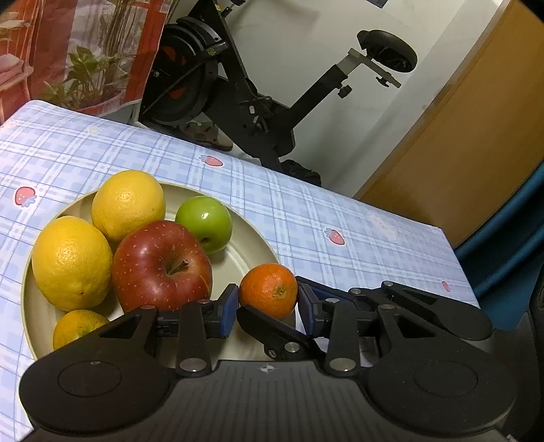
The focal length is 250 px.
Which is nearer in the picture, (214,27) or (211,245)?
(211,245)

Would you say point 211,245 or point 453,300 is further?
point 211,245

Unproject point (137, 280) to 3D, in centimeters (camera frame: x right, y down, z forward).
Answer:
(-6.4, 2.6, 11.3)

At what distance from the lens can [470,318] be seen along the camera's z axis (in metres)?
0.113

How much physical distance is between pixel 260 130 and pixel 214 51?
35.6 cm

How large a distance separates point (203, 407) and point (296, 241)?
0.765 feet

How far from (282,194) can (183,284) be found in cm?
21.5

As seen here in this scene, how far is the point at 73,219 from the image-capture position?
11.8 cm

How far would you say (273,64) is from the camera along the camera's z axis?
965 mm

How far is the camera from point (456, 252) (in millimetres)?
557

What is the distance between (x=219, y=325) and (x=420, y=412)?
8.1 cm

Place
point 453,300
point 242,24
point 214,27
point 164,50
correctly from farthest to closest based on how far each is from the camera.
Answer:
1. point 242,24
2. point 164,50
3. point 214,27
4. point 453,300

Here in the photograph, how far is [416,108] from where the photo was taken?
2.618 feet

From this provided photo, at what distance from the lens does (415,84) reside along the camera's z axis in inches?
31.07

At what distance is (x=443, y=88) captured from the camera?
1.289 ft

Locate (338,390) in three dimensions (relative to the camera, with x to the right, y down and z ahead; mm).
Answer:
(17, 39, 50)

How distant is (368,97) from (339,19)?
1.224ft

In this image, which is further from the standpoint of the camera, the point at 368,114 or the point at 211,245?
the point at 368,114

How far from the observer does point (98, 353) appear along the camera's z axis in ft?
0.182

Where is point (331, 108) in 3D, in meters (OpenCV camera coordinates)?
(0.289, -0.536, 1.015)

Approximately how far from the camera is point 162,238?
125 mm

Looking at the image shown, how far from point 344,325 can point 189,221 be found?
128 millimetres

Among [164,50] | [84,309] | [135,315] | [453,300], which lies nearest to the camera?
[135,315]
